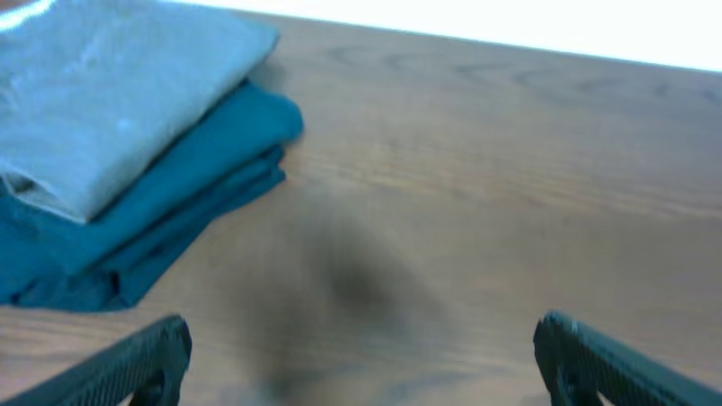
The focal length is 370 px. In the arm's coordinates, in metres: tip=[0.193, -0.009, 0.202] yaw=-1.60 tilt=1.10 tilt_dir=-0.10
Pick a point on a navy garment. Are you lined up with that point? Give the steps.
Navy garment: at (79, 268)
Going straight down, the gripper lands: below the picture
Offset right in the picture ≈ -0.185 m
Offset up in the picture ≈ 0.089 m
Picture right, in the arm's axes = (cos(yaw), sin(yaw)) = (cos(-1.60), sin(-1.60)) = (-0.029, -1.000)
Picture up, in the arm's axes = (-sin(yaw), cos(yaw)) = (1.000, -0.029)
Move = offset right × picture right + offset up × picture up = -0.185 × (-0.029, -1.000) + 0.089 × (1.000, -0.029) = (0.094, 0.182) m
Target = tip + move = (0.193, -0.009) + (0.094, 0.182) = (0.287, 0.173) m
Distance to move = √(0.094² + 0.182²) = 0.205 m
Lined up (within 0.02 m)? 0.205 ≥ 0.02, so no
